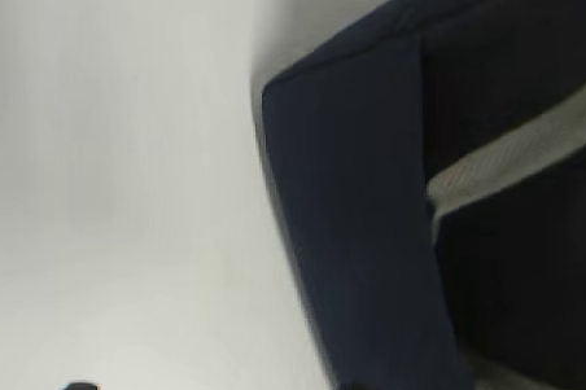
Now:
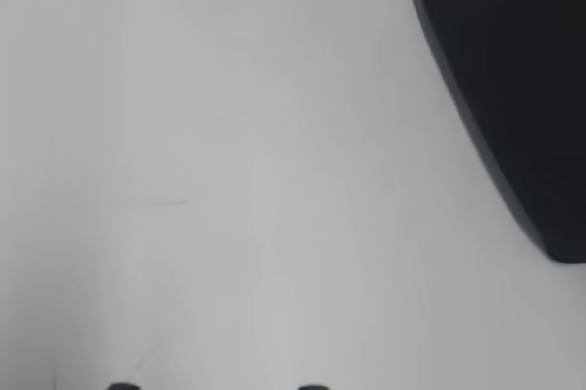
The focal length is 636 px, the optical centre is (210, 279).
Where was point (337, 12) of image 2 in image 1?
[142, 191]
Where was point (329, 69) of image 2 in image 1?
[136, 276]
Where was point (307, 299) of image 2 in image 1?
out of view
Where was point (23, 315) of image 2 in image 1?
out of view
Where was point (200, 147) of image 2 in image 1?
out of view
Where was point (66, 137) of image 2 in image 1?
out of view
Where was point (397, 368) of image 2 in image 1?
out of view
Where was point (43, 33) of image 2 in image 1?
out of view
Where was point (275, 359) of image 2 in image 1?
out of view
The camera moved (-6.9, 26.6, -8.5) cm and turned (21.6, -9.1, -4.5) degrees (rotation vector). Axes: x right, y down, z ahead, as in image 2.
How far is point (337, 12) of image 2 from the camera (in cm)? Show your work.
Same point in image 1: (142, 191)
Lens distortion: small
Without the rotation = (142, 191) rotated by (-21.6, 9.1, 4.5) degrees = (242, 433)
Shift in y = 433 − 12 = 421 px
Pixels from centre = 433 − 279 = 154 px
Depth = (focal length × move down − pixels from centre × move ahead) ÷ shift = (636 × 26.6 − 154 × (-8.5)) ÷ 421 = (16917.6 − (-1309)) ÷ 421 = 18226.6 ÷ 421 = 43.3 cm
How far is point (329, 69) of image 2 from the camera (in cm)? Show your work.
Same point in image 1: (136, 276)
Lens distortion: small
Without the rotation = (136, 276) rotated by (-21.6, 9.1, 4.5) degrees = (227, 525)
Shift in y = 525 − 69 = 456 px
Pixels from centre = 525 − 279 = 246 px
Depth = (focal length × move down − pixels from centre × move ahead) ÷ shift = (636 × 26.6 − 246 × (-8.5)) ÷ 456 = (16917.6 − (-2091)) ÷ 456 = 19008.6 ÷ 456 = 41.7 cm
